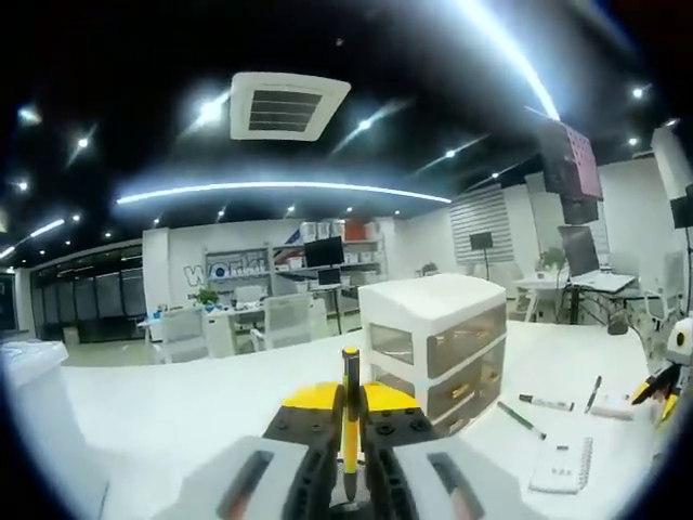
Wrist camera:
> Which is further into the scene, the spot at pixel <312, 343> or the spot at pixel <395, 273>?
spot at pixel <395, 273>
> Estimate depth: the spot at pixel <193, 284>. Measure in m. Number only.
4.16
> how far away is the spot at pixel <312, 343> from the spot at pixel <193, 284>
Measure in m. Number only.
4.60
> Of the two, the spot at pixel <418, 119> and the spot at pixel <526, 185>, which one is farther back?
spot at pixel <526, 185>
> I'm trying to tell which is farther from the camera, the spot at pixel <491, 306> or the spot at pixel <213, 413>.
spot at pixel <213, 413>
